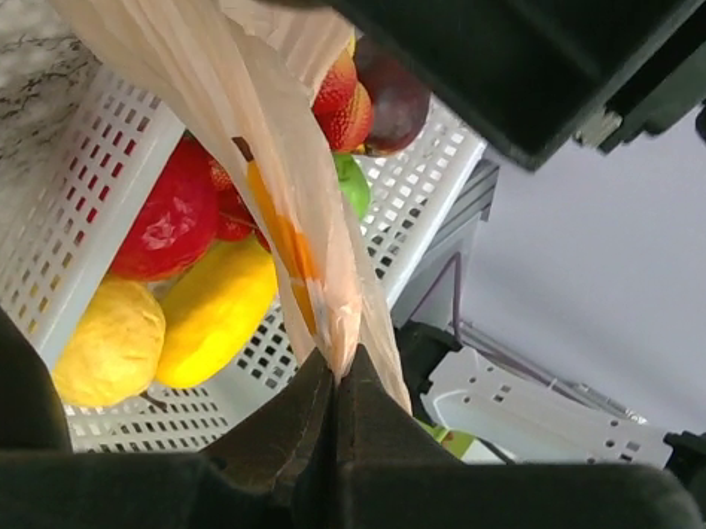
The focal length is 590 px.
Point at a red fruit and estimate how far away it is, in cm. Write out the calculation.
Position in the image: (172, 233)
Opposite edges: (145, 281), (209, 168)
Size in the image = √((209 - 145)² + (281 - 168)²) = 130 px
Real size ≈ 6.4 cm
Distance from the camera = focal length · real size / size in the image = 590 · 6.4 / 130 = 29.0 cm
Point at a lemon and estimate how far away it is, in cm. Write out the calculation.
Position in the image: (105, 367)
Opposite edges: (85, 406), (148, 291)
Size in the image = √((148 - 85)² + (406 - 291)²) = 131 px
Real size ≈ 6.5 cm
Distance from the camera = focal length · real size / size in the image = 590 · 6.5 / 131 = 29.3 cm
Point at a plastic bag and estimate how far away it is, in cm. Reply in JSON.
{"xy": [237, 64], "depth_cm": 10.8}
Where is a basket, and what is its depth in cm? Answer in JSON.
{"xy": [121, 136], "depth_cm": 23.4}
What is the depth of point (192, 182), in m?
0.28
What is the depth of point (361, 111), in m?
0.32
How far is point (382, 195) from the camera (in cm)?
44.5
